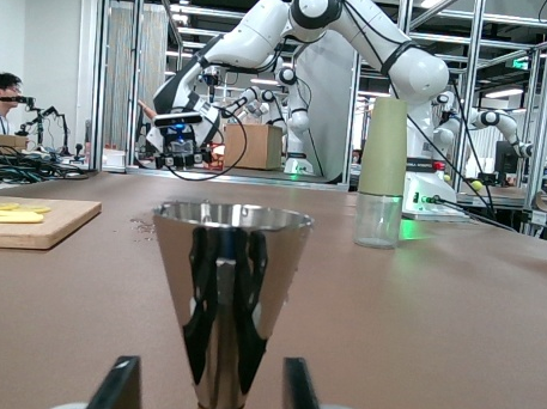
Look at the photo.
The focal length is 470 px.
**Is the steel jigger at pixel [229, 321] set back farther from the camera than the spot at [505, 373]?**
no

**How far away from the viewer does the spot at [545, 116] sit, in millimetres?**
1898 mm

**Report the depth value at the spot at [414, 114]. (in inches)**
43.1 in

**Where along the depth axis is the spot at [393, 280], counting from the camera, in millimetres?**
544 mm

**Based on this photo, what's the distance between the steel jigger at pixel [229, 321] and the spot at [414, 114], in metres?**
1.058 m

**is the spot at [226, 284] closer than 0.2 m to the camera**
yes

